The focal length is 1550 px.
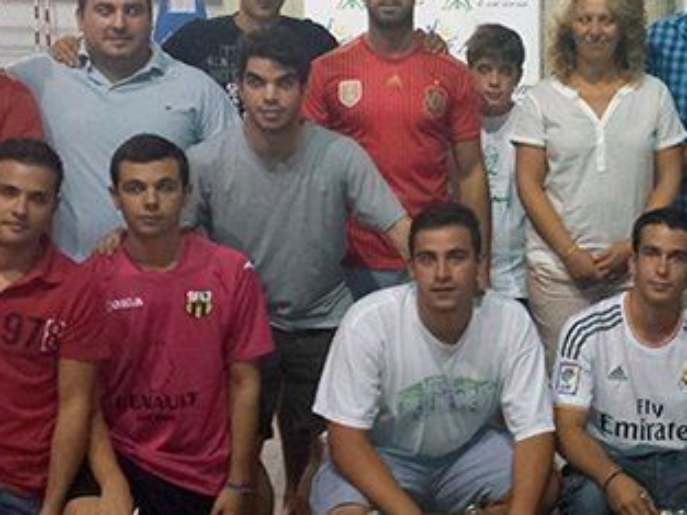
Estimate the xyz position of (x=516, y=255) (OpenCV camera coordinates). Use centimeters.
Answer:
(64, -1, 574)

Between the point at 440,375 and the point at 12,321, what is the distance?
46.9 inches

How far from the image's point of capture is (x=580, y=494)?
449 cm

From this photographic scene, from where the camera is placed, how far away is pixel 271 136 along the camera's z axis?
475 centimetres

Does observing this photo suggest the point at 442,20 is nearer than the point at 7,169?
No

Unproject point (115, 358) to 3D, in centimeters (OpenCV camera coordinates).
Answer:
(-63, 28, 437)

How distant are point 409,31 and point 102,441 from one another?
1.83m

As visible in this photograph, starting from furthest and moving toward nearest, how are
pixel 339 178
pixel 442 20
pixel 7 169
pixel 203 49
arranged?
1. pixel 442 20
2. pixel 203 49
3. pixel 339 178
4. pixel 7 169

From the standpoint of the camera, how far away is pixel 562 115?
508 cm

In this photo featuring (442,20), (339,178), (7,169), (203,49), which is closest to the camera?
(7,169)

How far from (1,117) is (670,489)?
2.24 metres

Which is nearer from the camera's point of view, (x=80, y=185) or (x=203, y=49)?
(x=80, y=185)

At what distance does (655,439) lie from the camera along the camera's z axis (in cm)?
458

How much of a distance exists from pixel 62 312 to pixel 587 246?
5.94 feet

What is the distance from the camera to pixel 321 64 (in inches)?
206

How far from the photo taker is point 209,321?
4417 mm

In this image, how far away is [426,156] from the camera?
5193 mm

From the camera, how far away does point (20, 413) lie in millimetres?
4184

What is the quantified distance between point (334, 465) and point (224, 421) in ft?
1.11

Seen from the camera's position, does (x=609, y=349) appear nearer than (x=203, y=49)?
Yes

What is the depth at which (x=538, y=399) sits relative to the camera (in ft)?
14.4

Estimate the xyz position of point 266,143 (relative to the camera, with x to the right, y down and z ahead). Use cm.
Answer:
(-23, -35, 478)

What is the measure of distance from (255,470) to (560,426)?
902 mm
